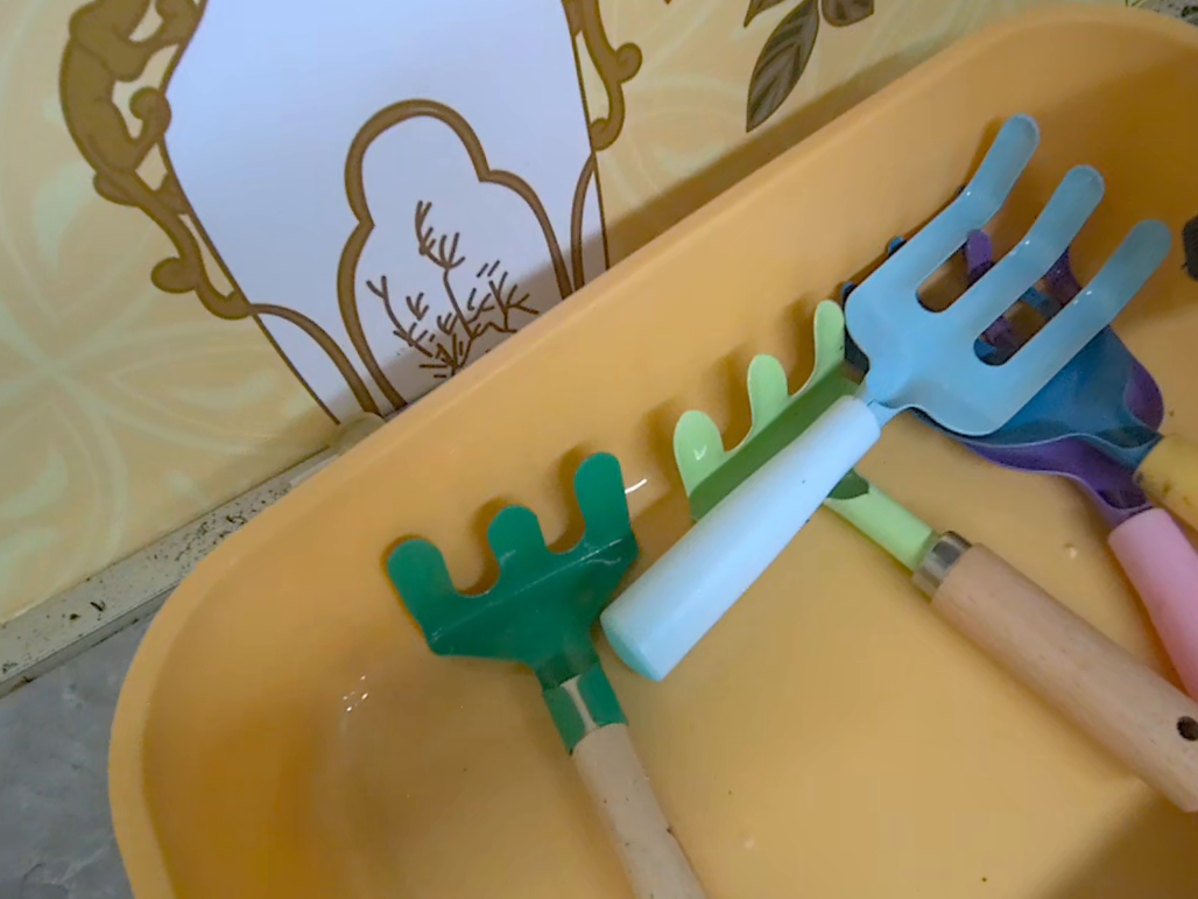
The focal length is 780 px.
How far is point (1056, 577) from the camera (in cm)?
24.3
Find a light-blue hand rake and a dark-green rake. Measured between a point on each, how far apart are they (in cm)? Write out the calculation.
Light-blue hand rake: at (942, 366), depth ≈ 25.4 cm
Dark-green rake: at (528, 594), depth ≈ 24.0 cm
Gap in the image plane ≈ 14.9 cm
Depth gap = 25.4 − 24.0 = 1.4 cm
Total distance = √(gap in the image plane² + depth gap²) = √(14.9² + 1.4²) = 15.0 cm
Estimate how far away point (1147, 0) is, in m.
0.366
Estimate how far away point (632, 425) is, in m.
0.241
